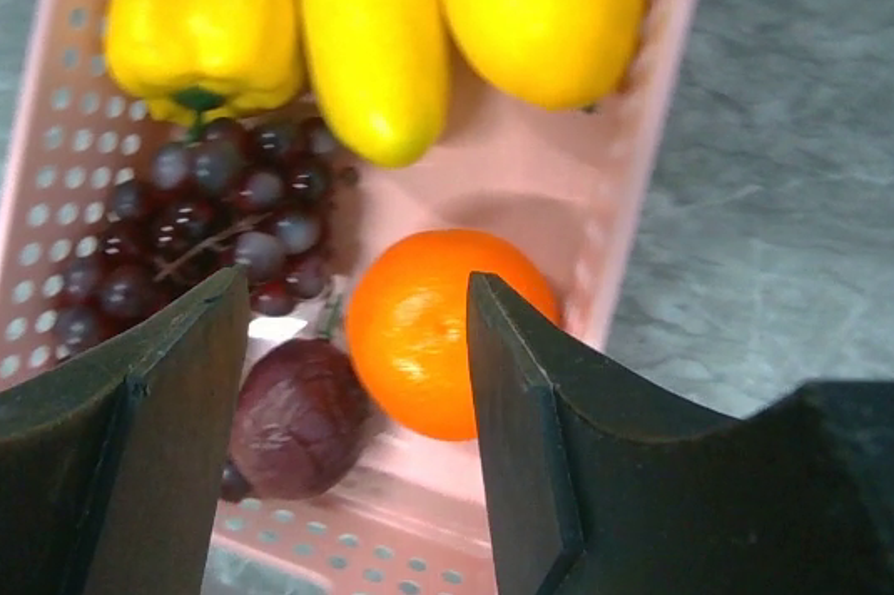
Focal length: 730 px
Operator: Once the photo is flipped left to right, which side of the frame holds the yellow bell pepper at (203,22), right or left?
A: left
B: right
Robot: B: right
Operator: Assuming x increases rightward, does the yellow bell pepper at (203,22) have a smaller x-coordinate than the image's centre pixel?
A: yes
B: no
Robot: A: yes
